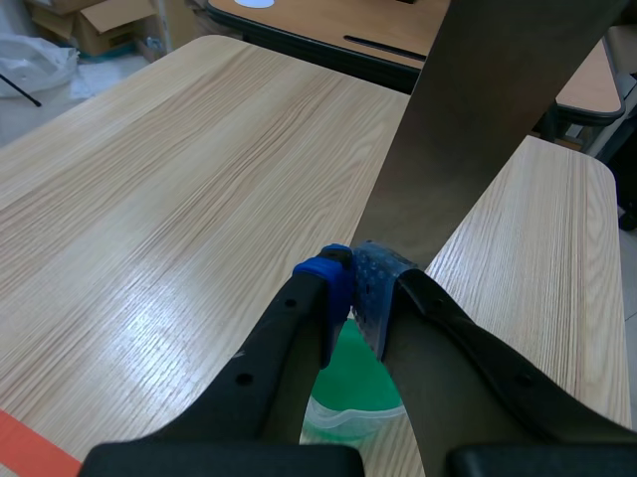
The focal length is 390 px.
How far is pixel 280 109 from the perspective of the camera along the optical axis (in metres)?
0.481

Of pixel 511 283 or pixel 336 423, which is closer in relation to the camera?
pixel 336 423

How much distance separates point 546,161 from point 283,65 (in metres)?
0.370

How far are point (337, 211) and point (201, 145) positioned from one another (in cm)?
17.0

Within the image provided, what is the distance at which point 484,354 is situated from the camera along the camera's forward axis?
0.073 m

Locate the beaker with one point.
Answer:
(362, 403)

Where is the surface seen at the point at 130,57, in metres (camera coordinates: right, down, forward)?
(-0.990, -0.987, 2.013)

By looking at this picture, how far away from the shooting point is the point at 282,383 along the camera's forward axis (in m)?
0.070

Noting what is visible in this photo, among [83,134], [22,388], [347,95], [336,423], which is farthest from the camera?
[347,95]

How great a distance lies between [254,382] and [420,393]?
0.044 m

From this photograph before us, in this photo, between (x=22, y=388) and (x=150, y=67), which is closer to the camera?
(x=22, y=388)

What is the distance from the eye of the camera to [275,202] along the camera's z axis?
1.248 ft

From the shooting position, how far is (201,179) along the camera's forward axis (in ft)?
1.284

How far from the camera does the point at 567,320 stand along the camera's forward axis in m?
0.325

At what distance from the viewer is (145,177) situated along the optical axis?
1.266ft

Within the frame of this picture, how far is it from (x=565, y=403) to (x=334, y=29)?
652 mm

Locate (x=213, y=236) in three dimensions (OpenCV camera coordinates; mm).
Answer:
(-96, -9, 347)

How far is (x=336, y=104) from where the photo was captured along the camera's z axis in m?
0.499
